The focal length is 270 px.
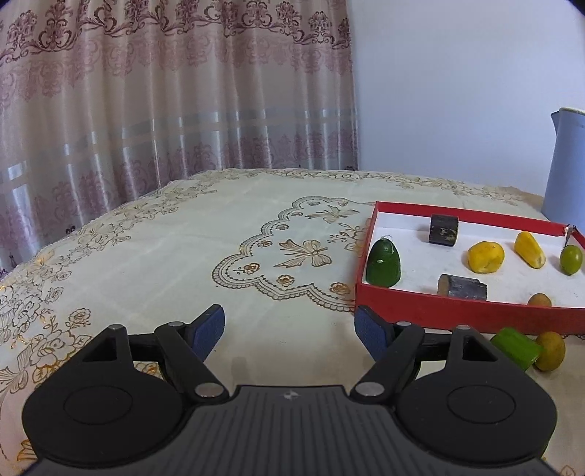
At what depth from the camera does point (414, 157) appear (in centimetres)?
116.2

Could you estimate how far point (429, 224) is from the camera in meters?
0.323

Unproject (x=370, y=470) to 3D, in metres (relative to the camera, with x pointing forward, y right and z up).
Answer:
(0.036, 0.015, -0.042)

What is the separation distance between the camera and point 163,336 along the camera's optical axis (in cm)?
8.4

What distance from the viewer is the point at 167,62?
2.355ft

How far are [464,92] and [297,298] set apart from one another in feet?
3.932

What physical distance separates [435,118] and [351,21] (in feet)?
2.155

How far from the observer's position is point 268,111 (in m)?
0.968

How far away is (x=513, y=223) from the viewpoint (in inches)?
10.94

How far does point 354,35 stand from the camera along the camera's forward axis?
1.056 metres

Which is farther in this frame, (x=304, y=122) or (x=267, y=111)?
(x=304, y=122)

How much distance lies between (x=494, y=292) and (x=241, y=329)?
0.766 ft

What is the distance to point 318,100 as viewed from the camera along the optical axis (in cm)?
115.4

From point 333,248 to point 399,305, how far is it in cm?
13.4

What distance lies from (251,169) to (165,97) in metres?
0.426

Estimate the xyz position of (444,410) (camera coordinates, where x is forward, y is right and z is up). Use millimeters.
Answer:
(47, 36, -39)

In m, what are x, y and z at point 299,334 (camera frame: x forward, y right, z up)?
(0.194, 0.007, -0.067)

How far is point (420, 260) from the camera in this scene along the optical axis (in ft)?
0.875

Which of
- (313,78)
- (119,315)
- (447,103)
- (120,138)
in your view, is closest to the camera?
(119,315)

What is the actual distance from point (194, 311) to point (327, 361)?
0.400ft

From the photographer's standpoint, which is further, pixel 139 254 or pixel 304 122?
pixel 304 122

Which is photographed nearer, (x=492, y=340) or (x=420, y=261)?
(x=492, y=340)

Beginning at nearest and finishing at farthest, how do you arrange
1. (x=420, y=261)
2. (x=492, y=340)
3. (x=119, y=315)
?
(x=492, y=340) < (x=119, y=315) < (x=420, y=261)
